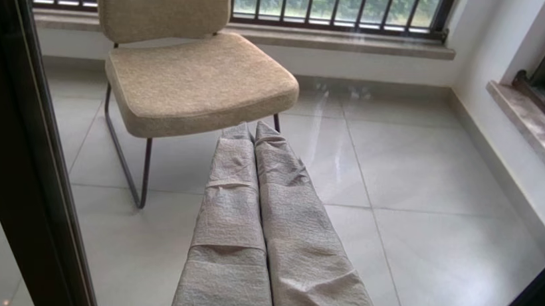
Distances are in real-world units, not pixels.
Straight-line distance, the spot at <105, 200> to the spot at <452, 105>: 170.4 cm.
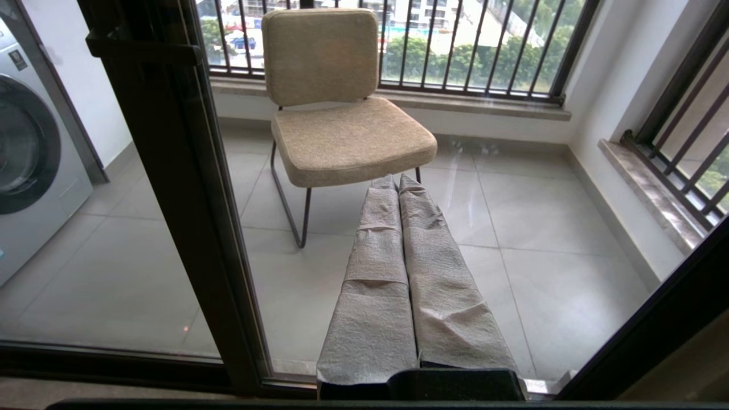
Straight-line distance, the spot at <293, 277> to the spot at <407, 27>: 139.5 cm.
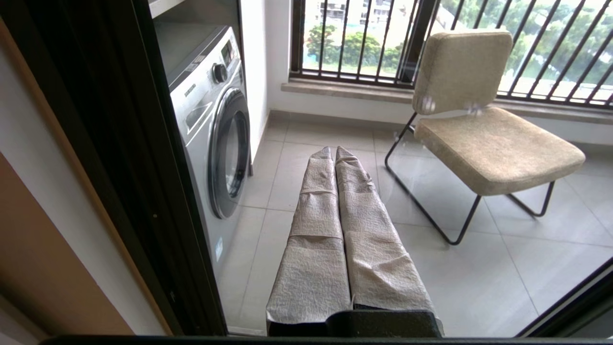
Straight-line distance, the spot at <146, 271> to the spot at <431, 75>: 140.1 cm.
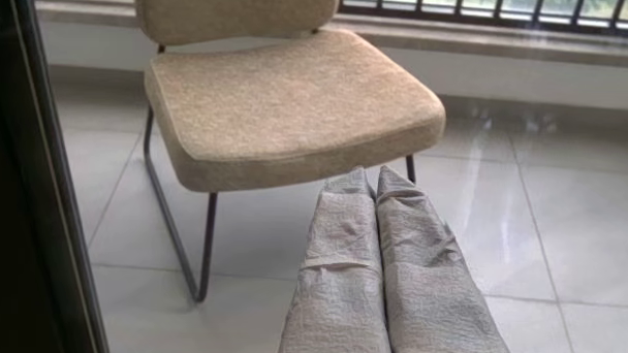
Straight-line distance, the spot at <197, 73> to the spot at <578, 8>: 125.1 cm.
